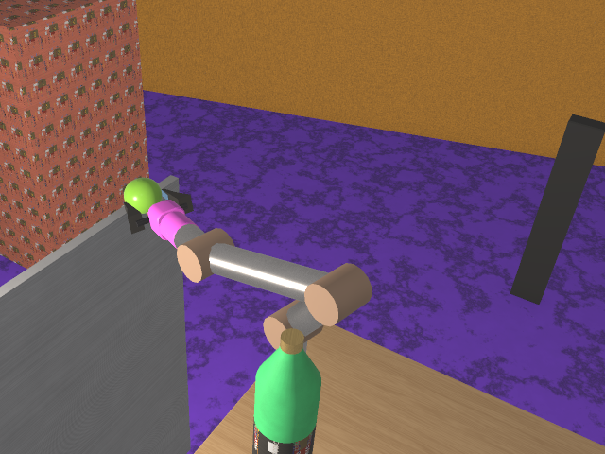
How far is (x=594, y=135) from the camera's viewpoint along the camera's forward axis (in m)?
2.08

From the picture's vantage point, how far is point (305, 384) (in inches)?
33.12

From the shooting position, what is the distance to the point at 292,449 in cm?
89.3

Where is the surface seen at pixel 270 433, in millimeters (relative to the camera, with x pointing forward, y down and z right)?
(877, 277, -43)

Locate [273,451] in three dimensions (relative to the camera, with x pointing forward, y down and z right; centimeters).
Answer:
(89.6, 30.7, -4.0)

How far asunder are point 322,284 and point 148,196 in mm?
457

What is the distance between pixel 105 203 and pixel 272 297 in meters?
0.72

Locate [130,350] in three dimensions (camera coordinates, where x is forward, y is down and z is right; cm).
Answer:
(140.1, 26.5, -36.9)

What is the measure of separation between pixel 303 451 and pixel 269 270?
256 millimetres

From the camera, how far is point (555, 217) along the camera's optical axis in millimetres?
2272

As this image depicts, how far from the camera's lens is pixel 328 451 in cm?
105.8

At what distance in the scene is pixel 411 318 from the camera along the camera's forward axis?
2367 mm

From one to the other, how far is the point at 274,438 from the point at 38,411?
1.807 feet

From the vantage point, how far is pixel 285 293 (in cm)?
93.1

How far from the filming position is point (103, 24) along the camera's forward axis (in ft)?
6.96

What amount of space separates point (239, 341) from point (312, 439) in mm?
1317

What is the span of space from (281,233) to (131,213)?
161.1cm

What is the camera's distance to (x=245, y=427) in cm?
108.2
